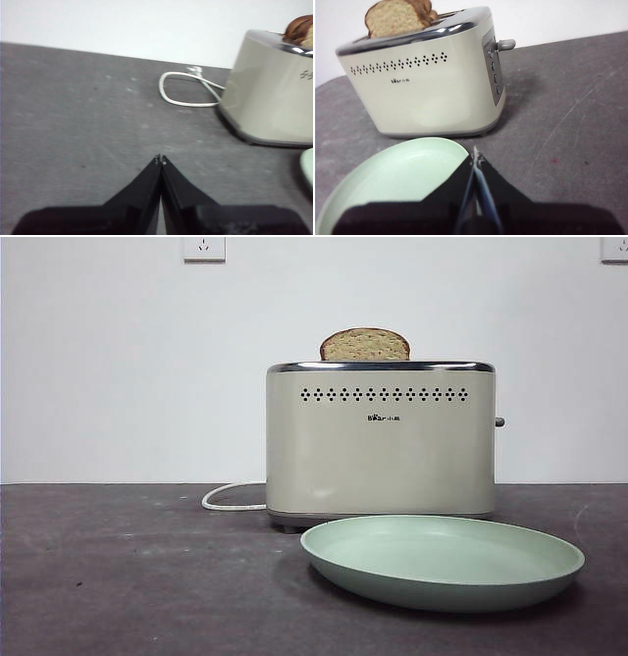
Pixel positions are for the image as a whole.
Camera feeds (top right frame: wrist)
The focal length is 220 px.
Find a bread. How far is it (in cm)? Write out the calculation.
Position in the image: (389, 20)
Endpoints: (364, 21), (435, 11)
Apparent size = √((435 - 364)² + (21 - 11)²) = 72 px
Physical size ≈ 10.9 cm
Depth = focal length × physical size / apparent size = 220 × 10.9 / 72 = 33.3 cm
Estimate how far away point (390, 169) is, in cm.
34.1
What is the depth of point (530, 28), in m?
0.69
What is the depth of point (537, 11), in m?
0.66
